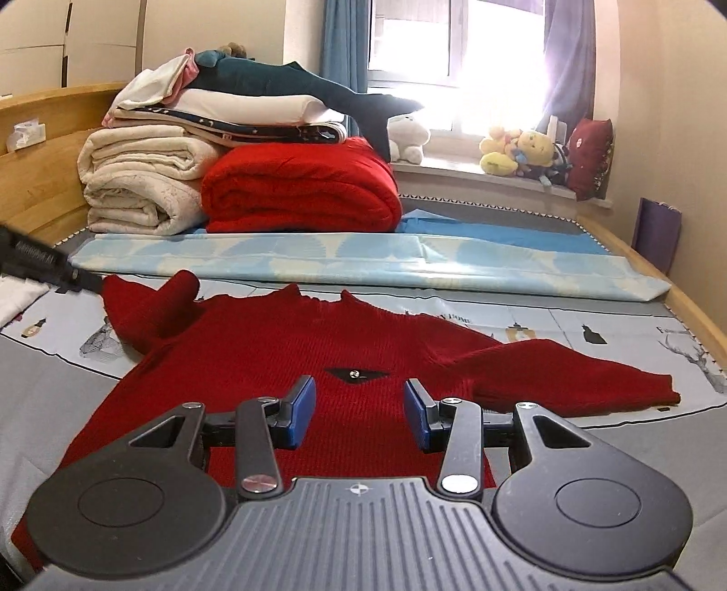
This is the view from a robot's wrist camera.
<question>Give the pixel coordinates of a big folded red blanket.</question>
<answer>(300, 187)</answer>
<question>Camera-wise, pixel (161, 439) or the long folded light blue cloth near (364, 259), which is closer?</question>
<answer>pixel (161, 439)</answer>
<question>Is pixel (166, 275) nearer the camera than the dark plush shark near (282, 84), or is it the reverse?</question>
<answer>pixel (166, 275)</answer>
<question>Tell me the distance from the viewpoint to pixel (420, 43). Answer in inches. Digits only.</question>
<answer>67.2</answer>
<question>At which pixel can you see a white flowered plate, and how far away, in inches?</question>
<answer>Can't see any white flowered plate</answer>
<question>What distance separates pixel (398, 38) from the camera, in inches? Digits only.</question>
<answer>67.4</answer>
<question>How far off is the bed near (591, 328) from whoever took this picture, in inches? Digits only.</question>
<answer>22.5</answer>
